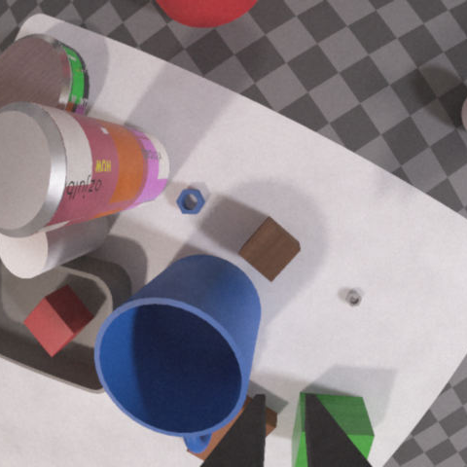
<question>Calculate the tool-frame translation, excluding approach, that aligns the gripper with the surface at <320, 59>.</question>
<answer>0.9 inches to the right and 6.8 inches up should do it.</answer>
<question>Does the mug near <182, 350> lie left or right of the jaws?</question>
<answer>Confirmed: left.</answer>
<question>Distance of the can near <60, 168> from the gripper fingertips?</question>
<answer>approx 4.7 inches</answer>
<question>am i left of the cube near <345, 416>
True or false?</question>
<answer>true</answer>
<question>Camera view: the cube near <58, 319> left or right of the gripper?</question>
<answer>Left, no doubt.</answer>
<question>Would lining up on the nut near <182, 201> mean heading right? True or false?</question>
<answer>false</answer>
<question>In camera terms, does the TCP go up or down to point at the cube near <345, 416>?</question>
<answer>Direction: down.</answer>
